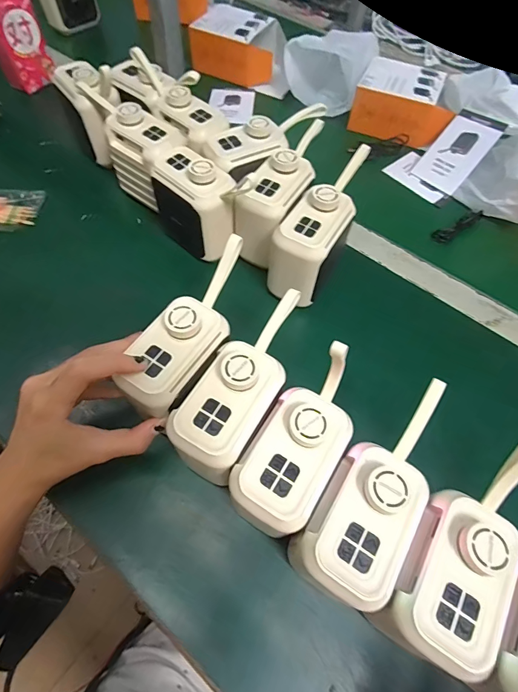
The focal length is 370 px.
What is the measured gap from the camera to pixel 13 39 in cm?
53.2

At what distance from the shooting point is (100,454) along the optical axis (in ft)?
0.859

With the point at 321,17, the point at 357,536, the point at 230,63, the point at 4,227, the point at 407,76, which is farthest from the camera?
the point at 321,17

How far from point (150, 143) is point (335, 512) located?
0.386m

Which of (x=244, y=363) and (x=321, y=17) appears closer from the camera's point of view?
(x=244, y=363)

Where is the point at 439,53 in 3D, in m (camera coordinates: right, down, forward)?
(0.328, -0.531, 0.674)

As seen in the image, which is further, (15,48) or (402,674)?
(15,48)

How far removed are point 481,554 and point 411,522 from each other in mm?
37

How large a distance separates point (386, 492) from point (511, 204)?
0.422 meters

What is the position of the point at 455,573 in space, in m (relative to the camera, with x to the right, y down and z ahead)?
(0.108, 0.125, 0.204)

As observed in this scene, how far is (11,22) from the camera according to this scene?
51.9cm

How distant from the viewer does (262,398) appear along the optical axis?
0.828 feet

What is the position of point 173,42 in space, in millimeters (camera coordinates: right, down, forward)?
(-102, -363, 443)

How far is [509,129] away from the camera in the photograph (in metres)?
0.475

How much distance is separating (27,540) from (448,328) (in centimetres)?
109.9

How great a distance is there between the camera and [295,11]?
76.1 centimetres

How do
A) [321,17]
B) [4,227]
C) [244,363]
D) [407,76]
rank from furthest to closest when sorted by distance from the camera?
[321,17], [407,76], [4,227], [244,363]

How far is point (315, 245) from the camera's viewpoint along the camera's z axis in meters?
0.323

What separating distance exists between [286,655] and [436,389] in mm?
325

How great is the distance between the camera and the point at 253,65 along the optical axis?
0.599m

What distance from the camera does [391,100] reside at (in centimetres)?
52.6

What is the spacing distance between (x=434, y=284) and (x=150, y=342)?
32.4cm

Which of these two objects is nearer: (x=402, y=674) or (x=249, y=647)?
(x=402, y=674)
